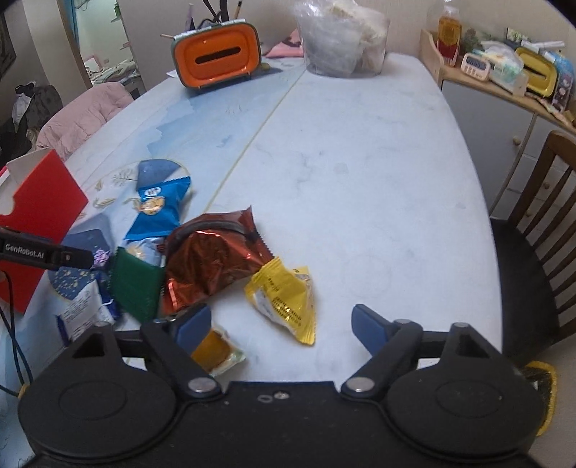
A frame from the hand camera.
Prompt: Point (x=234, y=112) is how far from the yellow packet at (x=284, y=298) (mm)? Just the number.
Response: 374

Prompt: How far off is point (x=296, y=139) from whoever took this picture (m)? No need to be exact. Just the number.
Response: 0.34

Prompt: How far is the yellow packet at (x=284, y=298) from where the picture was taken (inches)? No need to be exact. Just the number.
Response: 7

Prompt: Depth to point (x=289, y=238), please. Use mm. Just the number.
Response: 245

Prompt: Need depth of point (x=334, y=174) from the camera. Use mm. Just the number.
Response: 291

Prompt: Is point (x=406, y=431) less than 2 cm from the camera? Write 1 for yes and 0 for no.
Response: 0

